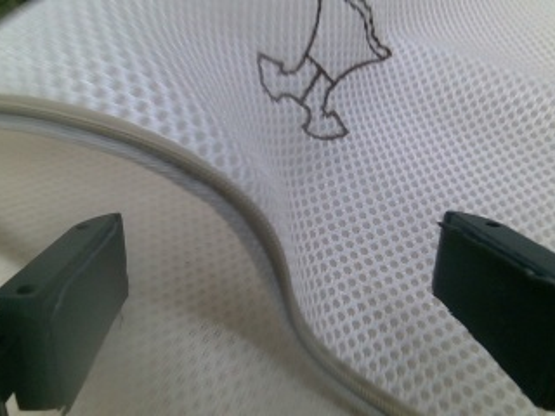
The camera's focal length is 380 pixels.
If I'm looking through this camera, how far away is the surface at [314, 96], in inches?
Estimated at 7.8in.
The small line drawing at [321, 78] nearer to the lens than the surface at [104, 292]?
no
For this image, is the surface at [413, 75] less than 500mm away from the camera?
yes
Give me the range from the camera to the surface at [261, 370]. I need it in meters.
0.137m from the camera.
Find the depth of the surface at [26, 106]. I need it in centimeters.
That's 9.5cm.
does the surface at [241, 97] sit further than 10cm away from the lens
yes
